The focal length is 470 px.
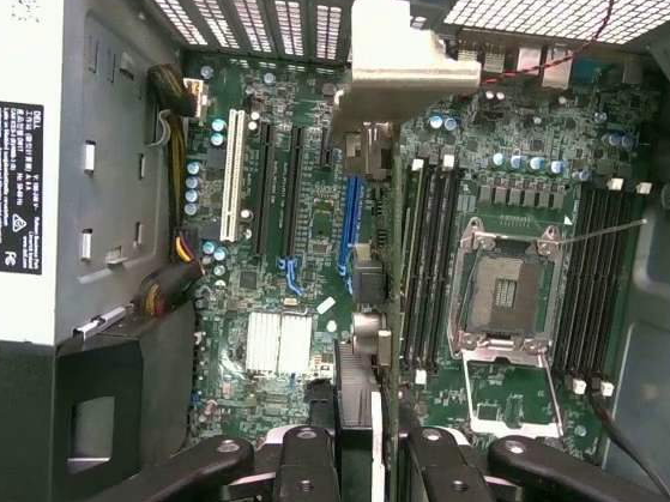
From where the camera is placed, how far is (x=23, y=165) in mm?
178

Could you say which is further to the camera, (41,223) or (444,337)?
(444,337)

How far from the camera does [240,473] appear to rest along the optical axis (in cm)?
9.5

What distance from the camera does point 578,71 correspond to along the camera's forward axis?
318 millimetres

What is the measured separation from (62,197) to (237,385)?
0.644ft

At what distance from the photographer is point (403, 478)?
10.8 cm

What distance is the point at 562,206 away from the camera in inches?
13.13

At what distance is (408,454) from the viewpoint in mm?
105

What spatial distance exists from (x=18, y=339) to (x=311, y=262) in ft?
0.604

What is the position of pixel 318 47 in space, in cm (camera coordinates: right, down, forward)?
(-1.0, -12.3, 28.7)

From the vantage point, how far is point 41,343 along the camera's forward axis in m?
0.185

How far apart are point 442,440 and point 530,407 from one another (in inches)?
11.01

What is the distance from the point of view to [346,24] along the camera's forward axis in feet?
0.805

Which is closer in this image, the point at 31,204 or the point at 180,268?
the point at 31,204

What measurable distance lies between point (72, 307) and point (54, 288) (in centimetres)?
1.7

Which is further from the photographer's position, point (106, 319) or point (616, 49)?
point (616, 49)

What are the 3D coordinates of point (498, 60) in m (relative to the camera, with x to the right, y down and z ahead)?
(0.106, -0.124, 0.307)
